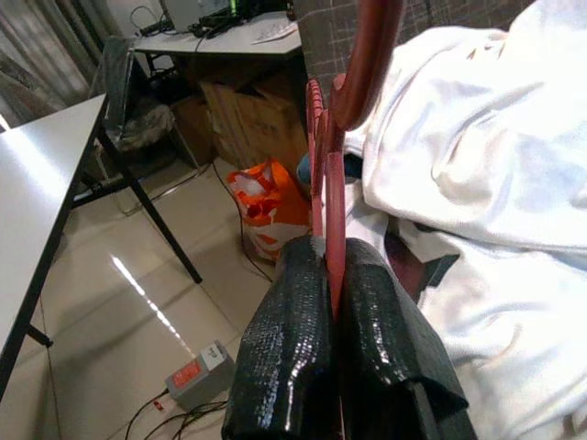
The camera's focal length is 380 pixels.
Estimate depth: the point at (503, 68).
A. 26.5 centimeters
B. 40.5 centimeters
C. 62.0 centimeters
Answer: A. 26.5 centimeters
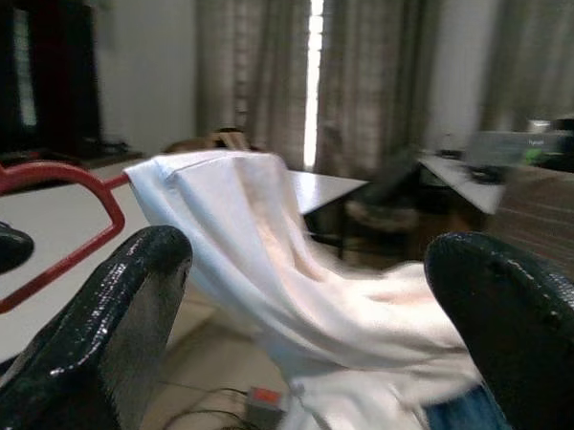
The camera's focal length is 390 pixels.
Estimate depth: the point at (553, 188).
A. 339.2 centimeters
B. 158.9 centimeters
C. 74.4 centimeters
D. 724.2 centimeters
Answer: C. 74.4 centimeters
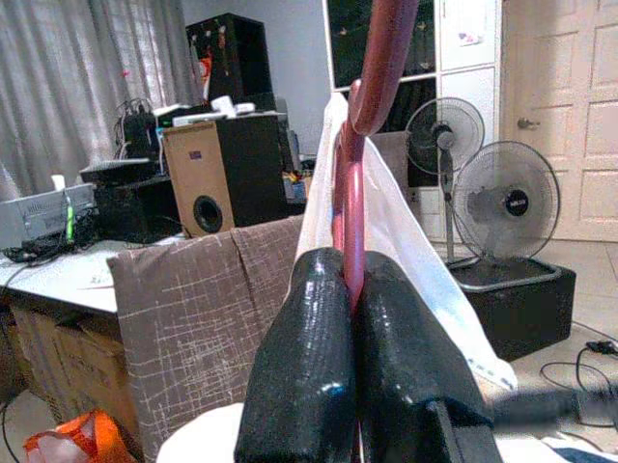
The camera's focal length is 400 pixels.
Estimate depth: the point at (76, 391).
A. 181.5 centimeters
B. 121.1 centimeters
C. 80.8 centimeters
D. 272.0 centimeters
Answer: B. 121.1 centimeters
